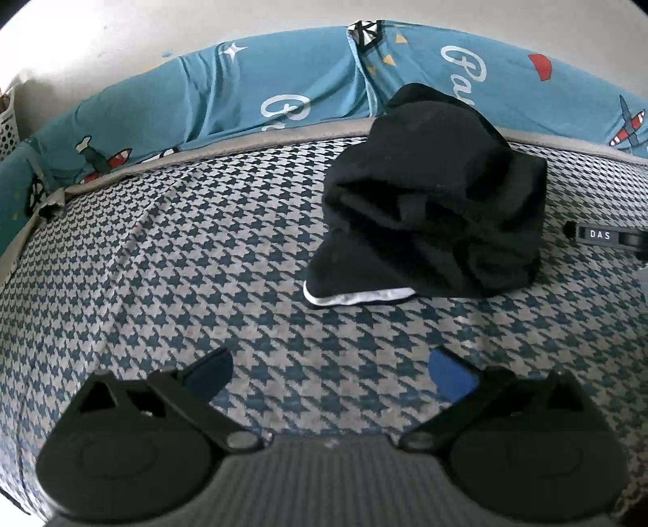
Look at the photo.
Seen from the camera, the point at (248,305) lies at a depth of 23.6 centimetres.
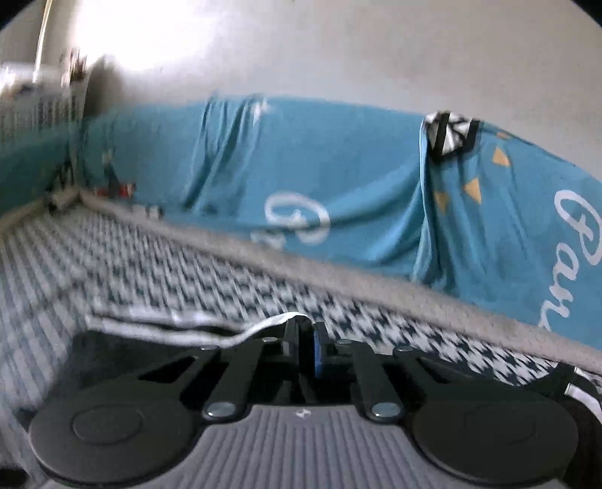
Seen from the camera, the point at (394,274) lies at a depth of 24.8 centimetres.
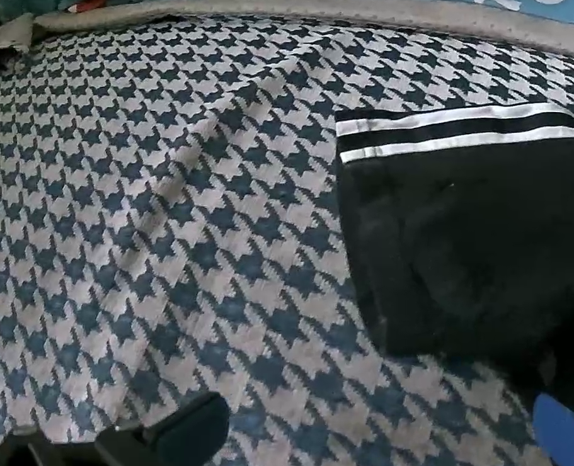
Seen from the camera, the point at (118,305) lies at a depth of 20.9 centimetres.
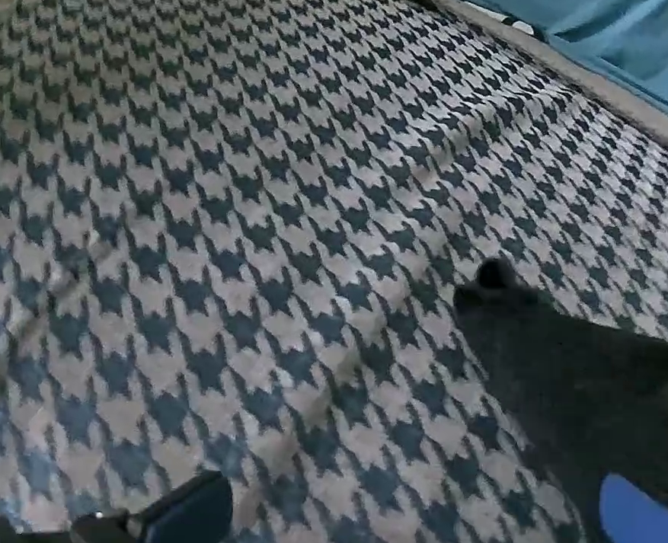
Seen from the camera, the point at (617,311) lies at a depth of 27.5 centimetres.
